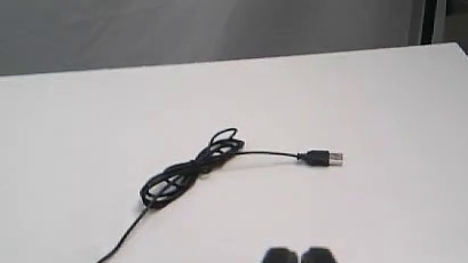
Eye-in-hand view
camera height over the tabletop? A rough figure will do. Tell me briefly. The camera is at 30 cm.
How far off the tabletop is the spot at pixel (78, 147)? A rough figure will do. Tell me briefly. Its height is 0 cm.
